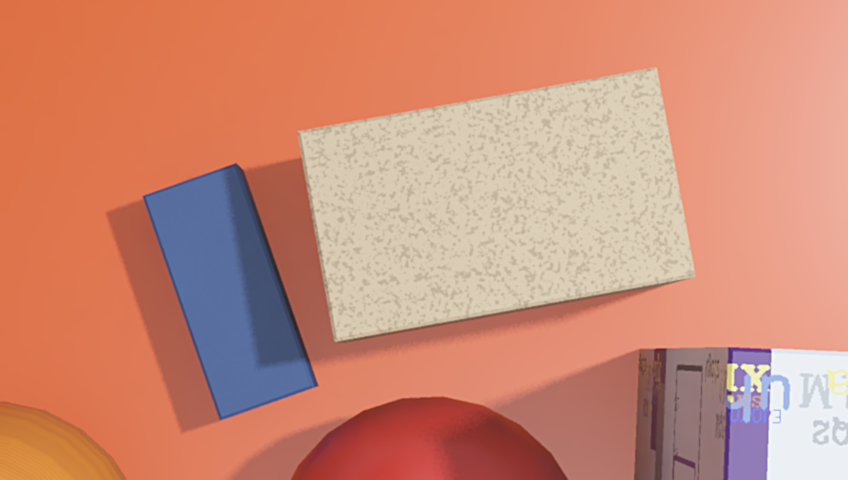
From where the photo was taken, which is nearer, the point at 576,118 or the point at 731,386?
the point at 731,386

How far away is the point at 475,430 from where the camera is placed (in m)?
0.487

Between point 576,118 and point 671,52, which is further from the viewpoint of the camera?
point 671,52

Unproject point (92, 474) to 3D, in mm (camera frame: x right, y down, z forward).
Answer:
(-78, 55, 490)

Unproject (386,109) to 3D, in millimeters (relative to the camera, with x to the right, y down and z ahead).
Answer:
(-10, -34, 547)

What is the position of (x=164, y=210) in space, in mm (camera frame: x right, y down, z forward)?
(-65, -7, 523)

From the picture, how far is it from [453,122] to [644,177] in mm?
46

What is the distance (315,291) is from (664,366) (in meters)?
0.105

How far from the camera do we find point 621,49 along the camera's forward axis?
1.797 feet

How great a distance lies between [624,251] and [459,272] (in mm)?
39

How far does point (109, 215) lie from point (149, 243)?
1.3cm

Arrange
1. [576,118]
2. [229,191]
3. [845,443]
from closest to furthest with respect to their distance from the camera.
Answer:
[845,443] → [576,118] → [229,191]

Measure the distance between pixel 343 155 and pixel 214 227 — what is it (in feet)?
0.173

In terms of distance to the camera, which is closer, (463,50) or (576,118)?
(576,118)

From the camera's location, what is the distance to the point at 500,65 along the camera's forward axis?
0.547m

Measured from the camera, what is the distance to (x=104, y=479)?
0.493 m

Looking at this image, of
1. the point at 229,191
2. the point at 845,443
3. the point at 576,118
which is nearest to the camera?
the point at 845,443

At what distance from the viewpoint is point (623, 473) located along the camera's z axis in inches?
21.33

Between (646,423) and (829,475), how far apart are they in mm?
137

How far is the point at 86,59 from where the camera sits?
54.8 cm

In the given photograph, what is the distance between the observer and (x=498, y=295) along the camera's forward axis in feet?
1.590

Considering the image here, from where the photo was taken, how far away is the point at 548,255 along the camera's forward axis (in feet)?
1.591

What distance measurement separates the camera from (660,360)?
19.39 inches
